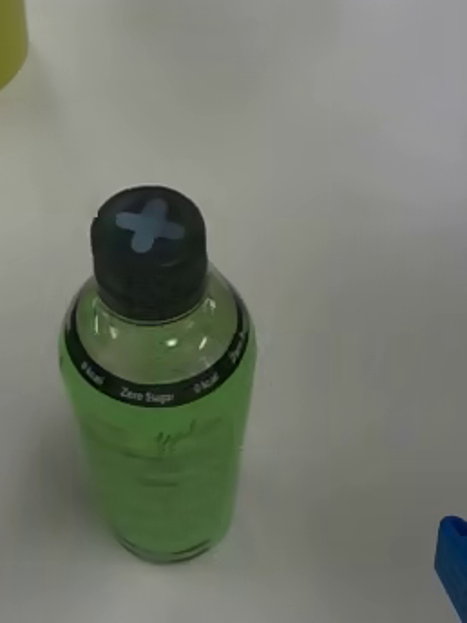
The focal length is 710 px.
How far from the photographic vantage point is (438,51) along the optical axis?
1.869 feet

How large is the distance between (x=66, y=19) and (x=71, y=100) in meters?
0.10

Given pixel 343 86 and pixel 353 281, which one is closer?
pixel 353 281

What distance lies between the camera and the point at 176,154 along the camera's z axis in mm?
493

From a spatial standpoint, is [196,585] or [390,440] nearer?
[196,585]

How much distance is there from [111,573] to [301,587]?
0.291ft

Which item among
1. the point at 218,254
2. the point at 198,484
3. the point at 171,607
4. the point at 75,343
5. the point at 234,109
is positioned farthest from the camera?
the point at 234,109

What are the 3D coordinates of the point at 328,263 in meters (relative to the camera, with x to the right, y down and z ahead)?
(0.057, -0.029, 0.440)

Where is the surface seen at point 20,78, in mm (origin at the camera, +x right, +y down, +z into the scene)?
(-163, -178, 539)

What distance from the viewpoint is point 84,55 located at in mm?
557

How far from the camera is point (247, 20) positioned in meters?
0.59

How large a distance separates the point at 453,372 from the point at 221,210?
174 mm

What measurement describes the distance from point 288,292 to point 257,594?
17.7 centimetres

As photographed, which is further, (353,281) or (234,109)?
(234,109)

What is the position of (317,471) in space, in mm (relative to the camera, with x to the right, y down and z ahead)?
(42, 81, 360)

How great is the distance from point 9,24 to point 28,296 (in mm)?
224

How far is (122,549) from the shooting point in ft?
1.09

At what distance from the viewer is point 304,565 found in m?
0.33

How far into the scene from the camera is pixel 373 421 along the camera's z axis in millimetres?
378

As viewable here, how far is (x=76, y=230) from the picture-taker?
0.45m

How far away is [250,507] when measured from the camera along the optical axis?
0.35 metres

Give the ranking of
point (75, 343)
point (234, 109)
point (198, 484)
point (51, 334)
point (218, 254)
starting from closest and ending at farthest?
1. point (75, 343)
2. point (198, 484)
3. point (51, 334)
4. point (218, 254)
5. point (234, 109)

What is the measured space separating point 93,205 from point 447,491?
27.5 cm
